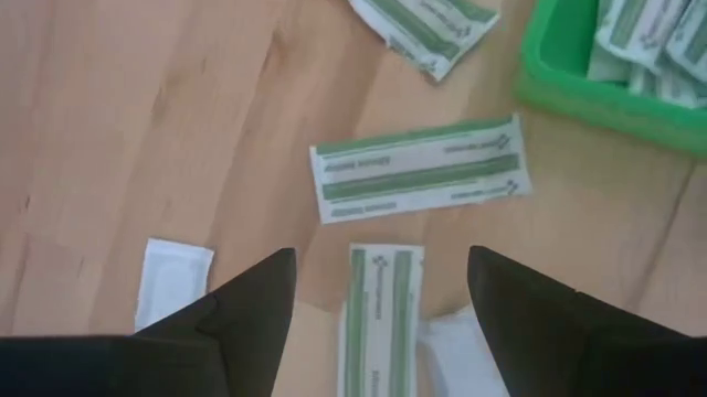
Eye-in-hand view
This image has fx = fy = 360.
### Is the narrow white-and-green bandage packet at column 447, row 165 over 0.02 m across?
A: No
B: Yes
B

### Getting the narrow white-and-green bandage packet at column 447, row 165 to the small white squarish packet at column 639, row 22 means moving it which way on screen, right or left?
A: left
B: right
B

### To bring the small white squarish packet at column 639, row 22 to the longer white-and-green packet at column 431, row 29, should the robot move it toward the left or the right side of the image?
A: left
B: right
A

### Up or down in the image: which way must the longer white-and-green packet at column 431, row 29 move to reach the narrow white-and-green bandage packet at column 447, row 165?
A: down
B: up
A

### Quick one: in the image, is the small white squarish packet at column 639, row 22 down or up from the narrow white-and-green bandage packet at column 447, row 165?
A: up
B: down
A

